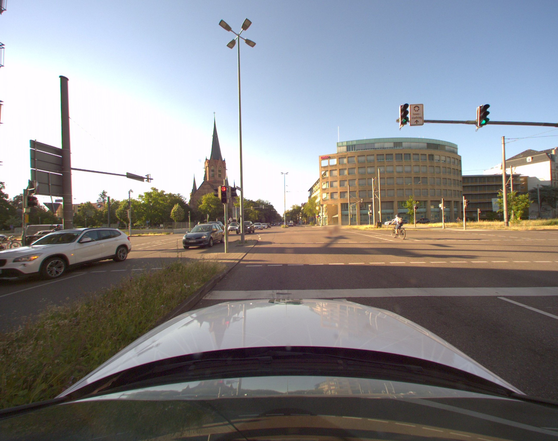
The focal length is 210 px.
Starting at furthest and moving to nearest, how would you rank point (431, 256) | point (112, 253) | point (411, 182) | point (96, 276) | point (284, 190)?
point (411, 182) > point (284, 190) > point (112, 253) > point (431, 256) > point (96, 276)

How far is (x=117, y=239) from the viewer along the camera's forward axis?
29.8ft

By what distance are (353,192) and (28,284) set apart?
6515 centimetres

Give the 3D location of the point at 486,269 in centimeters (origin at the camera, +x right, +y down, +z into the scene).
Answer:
(584, 143, 598)

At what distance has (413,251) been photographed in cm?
929

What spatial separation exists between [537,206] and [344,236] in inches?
4131

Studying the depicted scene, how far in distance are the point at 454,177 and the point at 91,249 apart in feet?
287

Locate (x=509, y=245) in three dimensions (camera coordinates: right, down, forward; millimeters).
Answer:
(11976, 1351, 11045)

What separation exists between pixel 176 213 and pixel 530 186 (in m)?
122

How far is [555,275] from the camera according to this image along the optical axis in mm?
5247

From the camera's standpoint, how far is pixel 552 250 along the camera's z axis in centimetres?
937

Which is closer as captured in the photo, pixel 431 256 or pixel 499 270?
pixel 499 270

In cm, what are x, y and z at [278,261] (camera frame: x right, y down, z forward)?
(-17, 156, 774)

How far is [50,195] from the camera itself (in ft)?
44.1

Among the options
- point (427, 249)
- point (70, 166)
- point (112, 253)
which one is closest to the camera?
point (112, 253)

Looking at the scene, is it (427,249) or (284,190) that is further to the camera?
(284,190)

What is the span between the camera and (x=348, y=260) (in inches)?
297

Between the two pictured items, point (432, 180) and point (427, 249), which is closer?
point (427, 249)

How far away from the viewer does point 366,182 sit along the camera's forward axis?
62.8 meters

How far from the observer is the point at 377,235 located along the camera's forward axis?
17.2 metres

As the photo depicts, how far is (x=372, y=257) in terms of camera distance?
815 cm

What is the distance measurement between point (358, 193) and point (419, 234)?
4809 cm

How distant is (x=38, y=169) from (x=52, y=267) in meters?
11.1
